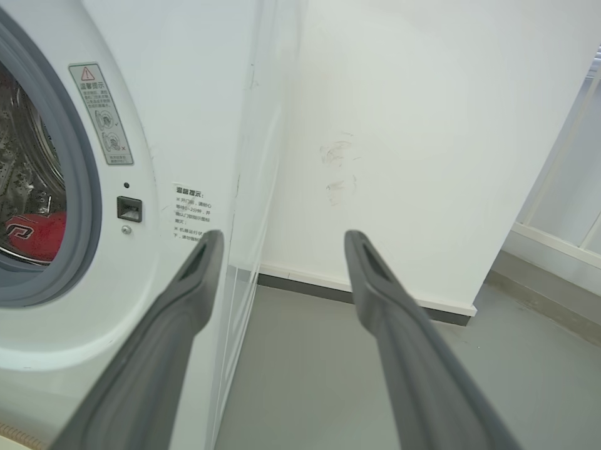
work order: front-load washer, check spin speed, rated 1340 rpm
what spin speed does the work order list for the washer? the work order lists a spin speed of 1340 rpm.
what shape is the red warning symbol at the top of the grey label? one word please triangle
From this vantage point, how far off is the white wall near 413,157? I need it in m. 0.851 m.
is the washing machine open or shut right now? it's open, you can see straight into the drum.
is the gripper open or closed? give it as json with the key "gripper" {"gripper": "open"}
